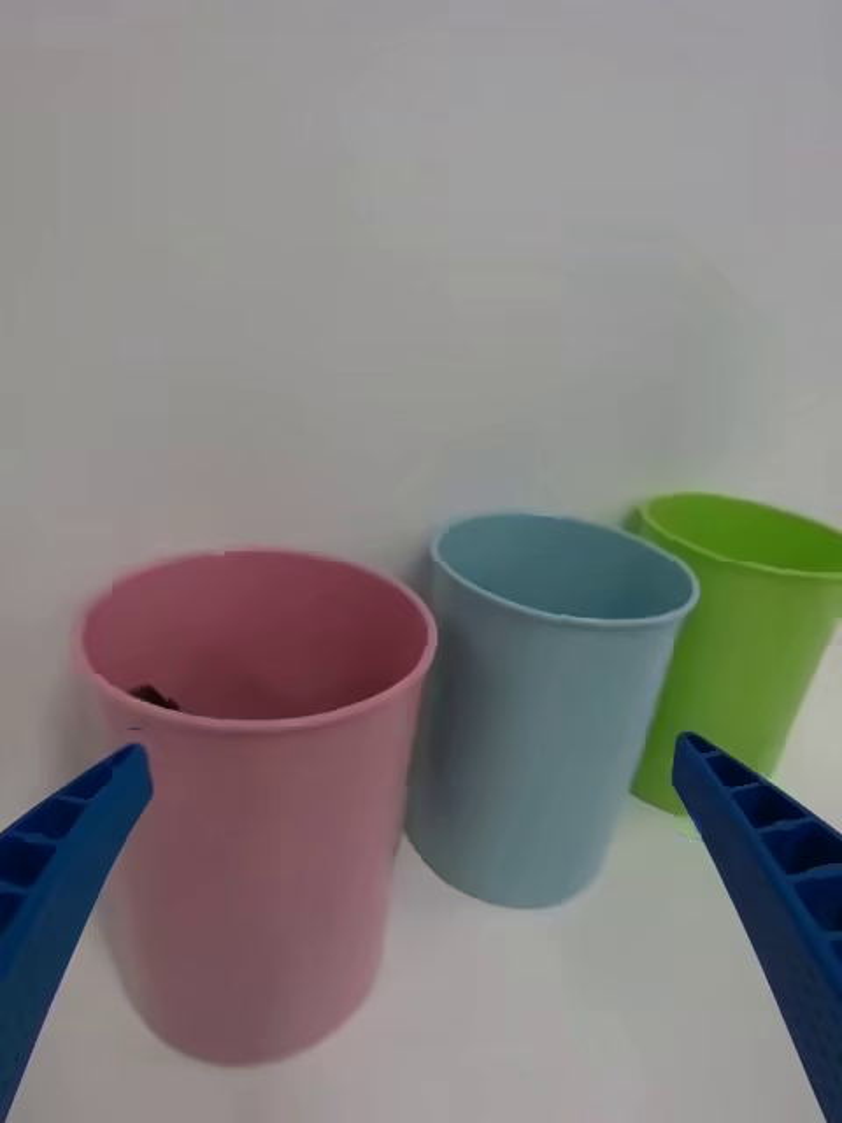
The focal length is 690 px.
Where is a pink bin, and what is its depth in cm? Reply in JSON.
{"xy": [258, 883], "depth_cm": 29.7}
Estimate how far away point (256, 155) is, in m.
0.339
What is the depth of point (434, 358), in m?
0.425
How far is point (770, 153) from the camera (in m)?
0.480
